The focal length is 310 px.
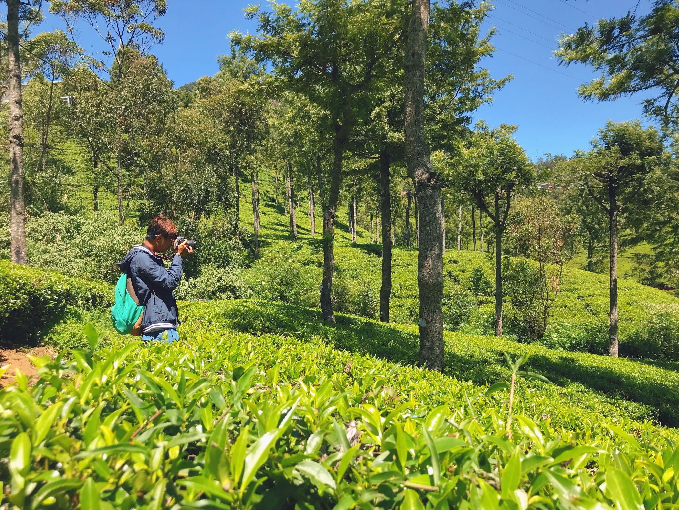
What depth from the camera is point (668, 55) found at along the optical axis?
20.4 ft

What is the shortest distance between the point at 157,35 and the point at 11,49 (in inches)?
696

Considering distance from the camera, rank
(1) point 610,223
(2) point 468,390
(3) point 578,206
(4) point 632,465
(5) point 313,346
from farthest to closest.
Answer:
(3) point 578,206 → (1) point 610,223 → (5) point 313,346 → (2) point 468,390 → (4) point 632,465

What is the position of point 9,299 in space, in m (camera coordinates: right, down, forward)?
(-6.58, 0.88, 6.22)

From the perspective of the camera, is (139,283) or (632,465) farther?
(139,283)

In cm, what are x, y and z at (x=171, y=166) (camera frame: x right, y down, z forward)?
(-1020, -538, 1892)

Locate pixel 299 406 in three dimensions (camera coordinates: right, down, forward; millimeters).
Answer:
(-160, 613, 1264)

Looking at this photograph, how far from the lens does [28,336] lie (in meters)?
6.72

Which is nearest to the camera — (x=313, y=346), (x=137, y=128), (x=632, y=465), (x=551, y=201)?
(x=632, y=465)

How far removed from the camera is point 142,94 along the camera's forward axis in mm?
20922

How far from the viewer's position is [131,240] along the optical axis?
40.1 ft

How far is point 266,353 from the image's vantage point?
294 cm

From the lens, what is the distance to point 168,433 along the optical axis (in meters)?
1.10

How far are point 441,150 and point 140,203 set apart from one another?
1733cm

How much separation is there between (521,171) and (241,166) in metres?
19.0

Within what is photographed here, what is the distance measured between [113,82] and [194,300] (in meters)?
20.5

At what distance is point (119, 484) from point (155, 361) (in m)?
1.34

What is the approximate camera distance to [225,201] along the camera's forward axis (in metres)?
20.0

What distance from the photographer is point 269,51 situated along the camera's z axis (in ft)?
25.3

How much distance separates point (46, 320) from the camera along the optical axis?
712cm

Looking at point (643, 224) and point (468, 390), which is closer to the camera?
point (468, 390)

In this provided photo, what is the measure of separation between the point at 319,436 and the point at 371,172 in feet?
42.0

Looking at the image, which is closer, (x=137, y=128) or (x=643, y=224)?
(x=643, y=224)
